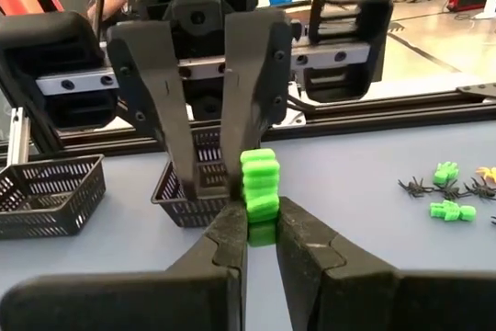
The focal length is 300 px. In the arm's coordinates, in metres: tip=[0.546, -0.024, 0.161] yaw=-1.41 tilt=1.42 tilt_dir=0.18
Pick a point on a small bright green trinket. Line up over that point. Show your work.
Small bright green trinket: at (260, 188)
Spot straight below the gripper: (259, 216)
Offset right in the image: about 0.001 m
Offset up in the image: about -0.003 m
Image right, in the arm's axes = (cos(yaw), sin(yaw)) = (cos(-1.41), sin(-1.41)) = (0.160, -0.987)
Image up, in the arm's axes = (-sin(yaw), cos(yaw)) = (0.987, 0.160)
Move = offset right * image right + offset up * image up = 0.001 * (0.160, -0.987) + (-0.003) * (0.987, 0.160) = (-0.003, -0.001) m
Goal = tip + move = (0.546, -0.024) + (-0.003, -0.001) = (0.543, -0.025) m
Distance to move = sqrt((-0.003)^2 + (-0.001)^2) = 0.003 m
Lined up already (within 0.02 m)? 0.003 < 0.02, so yes
